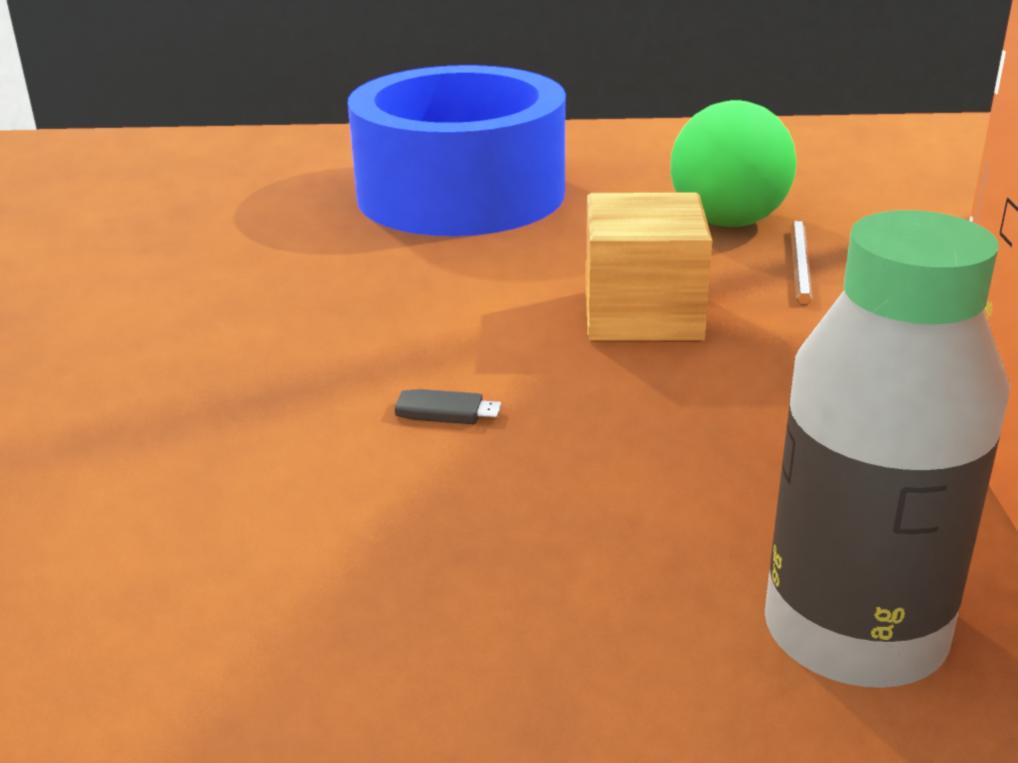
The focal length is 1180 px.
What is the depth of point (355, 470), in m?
0.369
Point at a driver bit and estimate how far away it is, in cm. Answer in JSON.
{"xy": [800, 263], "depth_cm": 47.9}
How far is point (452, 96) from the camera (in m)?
0.580
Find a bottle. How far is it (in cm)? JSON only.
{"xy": [889, 454], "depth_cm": 25.2}
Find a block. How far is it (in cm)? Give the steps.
Position in the image: (647, 267)
Edge pixels: (648, 193), (648, 341)
Span in pixels = 341 - 193 = 148 px
True span ≈ 5.7 cm
Distance from the camera = focal length × true span / span in pixels = 1180 × 5.7 / 148 = 45.4 cm
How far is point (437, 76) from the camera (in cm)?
57.3
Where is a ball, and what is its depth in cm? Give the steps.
Position in the image: (735, 162)
Edge pixels: (690, 119), (779, 205)
Span in pixels = √((779 - 690)² + (205 - 119)²) = 124 px
True span ≈ 5.3 cm
Distance from the camera = focal length × true span / span in pixels = 1180 × 5.3 / 124 = 50.4 cm
